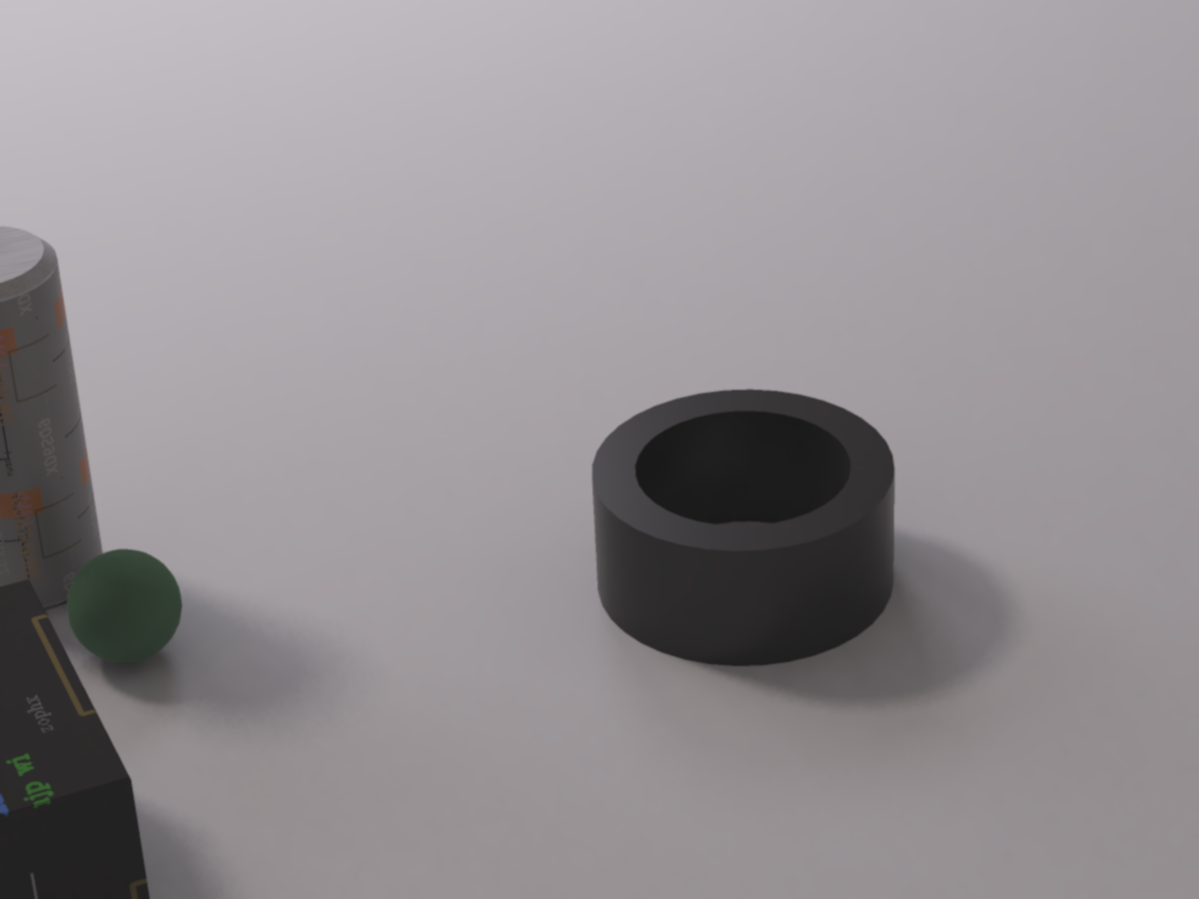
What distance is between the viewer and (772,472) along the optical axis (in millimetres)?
1129

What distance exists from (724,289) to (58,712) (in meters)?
0.45

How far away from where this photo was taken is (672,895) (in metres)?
0.96

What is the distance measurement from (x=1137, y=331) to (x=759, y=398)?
205mm

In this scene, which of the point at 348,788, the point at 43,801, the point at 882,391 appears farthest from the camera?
the point at 882,391

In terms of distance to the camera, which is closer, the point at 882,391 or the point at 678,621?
the point at 678,621

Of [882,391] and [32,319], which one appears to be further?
[882,391]

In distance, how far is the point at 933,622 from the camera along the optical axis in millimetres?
1082

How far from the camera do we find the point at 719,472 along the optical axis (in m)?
1.13

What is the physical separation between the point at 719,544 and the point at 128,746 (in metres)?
0.21

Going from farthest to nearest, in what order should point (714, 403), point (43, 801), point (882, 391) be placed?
point (882, 391) > point (714, 403) > point (43, 801)

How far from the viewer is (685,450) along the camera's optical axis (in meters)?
1.12

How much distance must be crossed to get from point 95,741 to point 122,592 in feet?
0.47

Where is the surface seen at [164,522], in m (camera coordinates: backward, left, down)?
(-1.159, 0.164, 0.028)

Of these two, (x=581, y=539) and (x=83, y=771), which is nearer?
(x=83, y=771)

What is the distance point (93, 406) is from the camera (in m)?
1.23

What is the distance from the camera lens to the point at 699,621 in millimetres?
1059

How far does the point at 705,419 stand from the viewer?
1116mm

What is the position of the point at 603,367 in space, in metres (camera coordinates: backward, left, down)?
(-1.243, -0.002, -0.033)

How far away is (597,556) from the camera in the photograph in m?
1.10

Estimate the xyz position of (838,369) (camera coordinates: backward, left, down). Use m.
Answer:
(-1.234, -0.096, -0.032)

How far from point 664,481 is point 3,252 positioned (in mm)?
249

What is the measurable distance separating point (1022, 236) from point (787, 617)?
1.073ft
